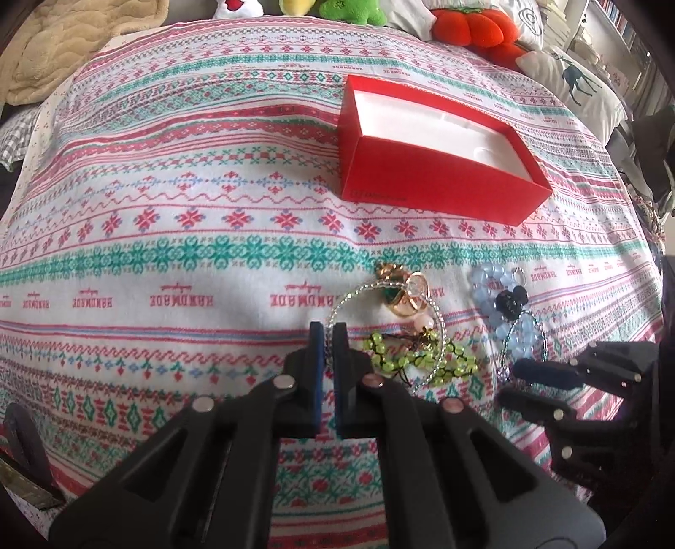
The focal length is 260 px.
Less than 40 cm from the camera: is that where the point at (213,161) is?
Yep
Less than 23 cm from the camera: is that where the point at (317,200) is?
Yep
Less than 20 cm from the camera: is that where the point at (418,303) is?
Yep
